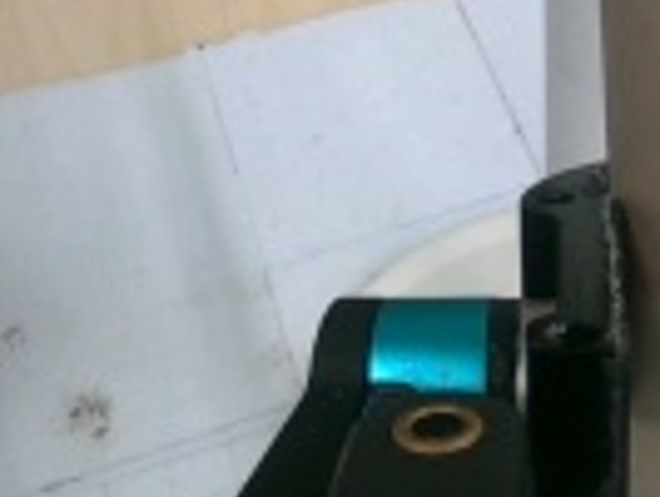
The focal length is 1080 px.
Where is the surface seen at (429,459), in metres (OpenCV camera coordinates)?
(0.006, 0.013, 0.065)

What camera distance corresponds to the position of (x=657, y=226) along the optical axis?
89 mm

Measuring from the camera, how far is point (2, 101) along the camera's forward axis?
0.553 meters

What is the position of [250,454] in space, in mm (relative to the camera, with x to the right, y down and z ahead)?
(-28, 78, 431)

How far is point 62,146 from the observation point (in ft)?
1.747

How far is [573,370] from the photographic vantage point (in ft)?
0.245

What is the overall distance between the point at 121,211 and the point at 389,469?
0.452 meters

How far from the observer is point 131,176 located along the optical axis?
51.7cm

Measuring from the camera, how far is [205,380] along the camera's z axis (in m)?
0.453

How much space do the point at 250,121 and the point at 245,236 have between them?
64 millimetres

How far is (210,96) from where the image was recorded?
0.536 m

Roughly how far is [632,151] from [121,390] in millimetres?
390

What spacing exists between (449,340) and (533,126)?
0.428 m

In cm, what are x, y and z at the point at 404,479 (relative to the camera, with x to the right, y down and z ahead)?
(0.5, 1.3, 6.4)

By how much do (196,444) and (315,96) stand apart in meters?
0.177

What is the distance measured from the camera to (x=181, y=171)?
0.513 metres

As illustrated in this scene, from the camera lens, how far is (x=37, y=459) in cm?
44.6

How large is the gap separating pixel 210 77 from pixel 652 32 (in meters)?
0.478
